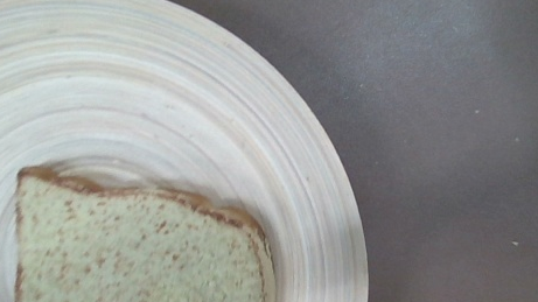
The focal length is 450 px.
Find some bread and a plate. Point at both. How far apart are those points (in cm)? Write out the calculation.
Bread: at (145, 285), depth ≈ 24.6 cm
Plate: at (105, 83), depth ≈ 23.2 cm
Difference across the image ≈ 10.8 cm
Depth difference = 24.6 - 23.2 = 1.4 cm
Straight-line distance = sqrt(difference across the image^2 + depth difference^2) = sqrt(10.8^2 + 1.4^2) = 10.9 cm
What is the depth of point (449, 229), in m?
0.263
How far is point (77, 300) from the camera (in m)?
0.250
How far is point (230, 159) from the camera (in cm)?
23.6
